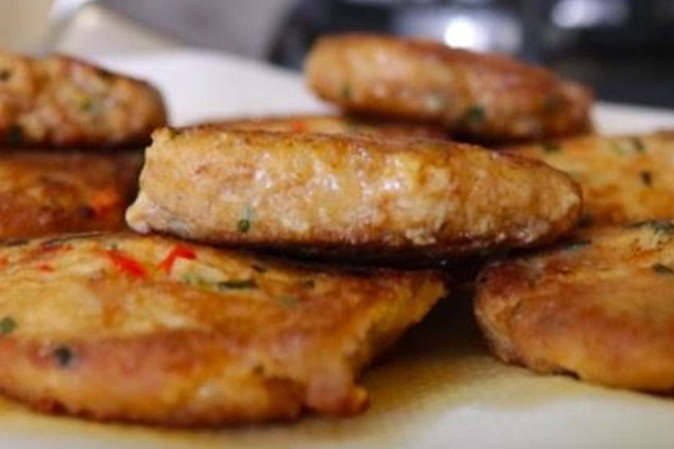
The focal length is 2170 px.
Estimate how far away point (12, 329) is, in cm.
37.2
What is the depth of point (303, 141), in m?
0.38
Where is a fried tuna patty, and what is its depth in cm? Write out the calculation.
Location: (348, 193)
Endpoints: (143, 184), (579, 203)
Apparent size = sqrt((579 - 143)^2 + (203 - 184)^2) = 436 px
Real size: about 7.7 cm
Distance from the camera = focal length * real size / apparent size = 2170 * 7.7 / 436 = 38.3 cm
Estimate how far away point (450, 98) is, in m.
0.43
